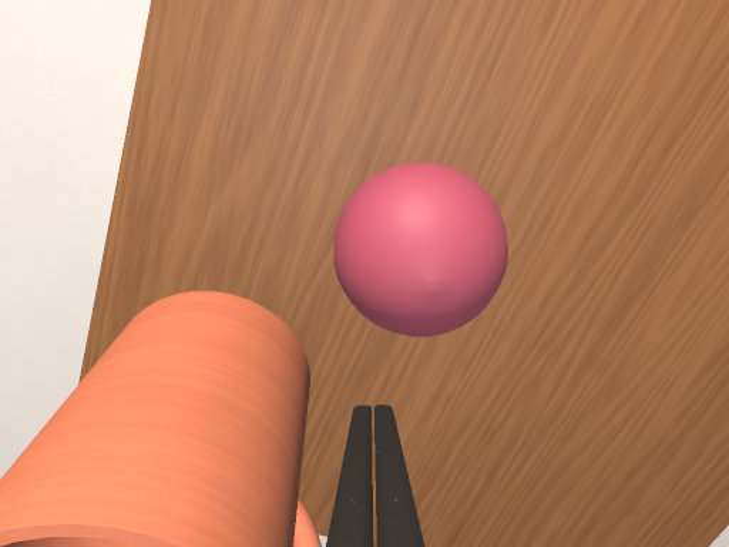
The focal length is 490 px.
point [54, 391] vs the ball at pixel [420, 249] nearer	ball at pixel [420, 249]
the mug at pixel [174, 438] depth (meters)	0.105
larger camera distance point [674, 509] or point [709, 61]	point [674, 509]
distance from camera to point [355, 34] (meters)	0.138
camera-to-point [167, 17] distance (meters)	0.135
